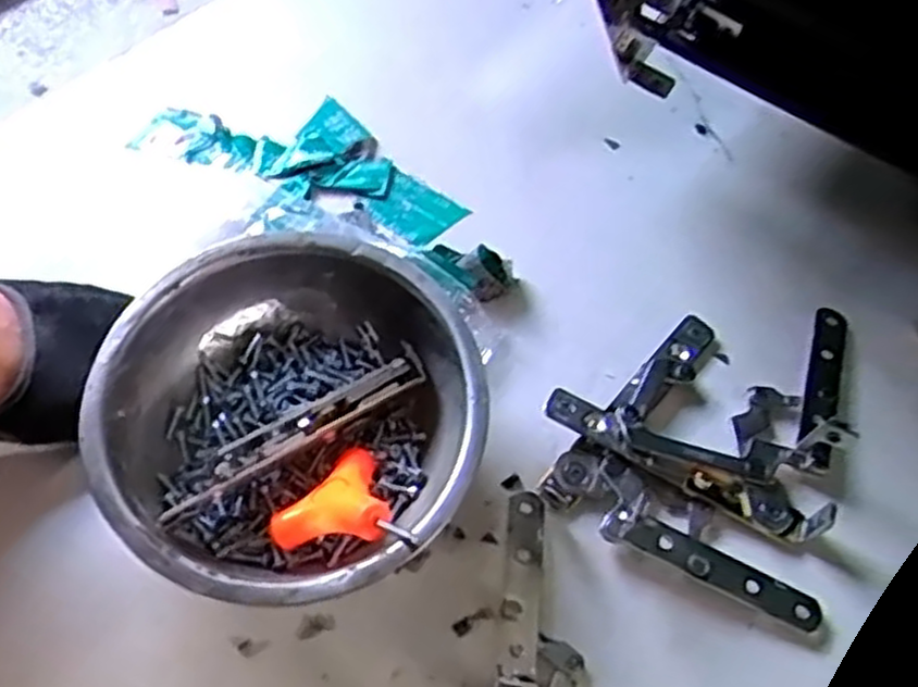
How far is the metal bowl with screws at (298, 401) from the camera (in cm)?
42.4
